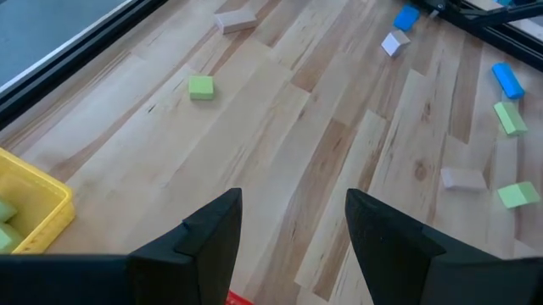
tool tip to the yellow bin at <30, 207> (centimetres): 30.2
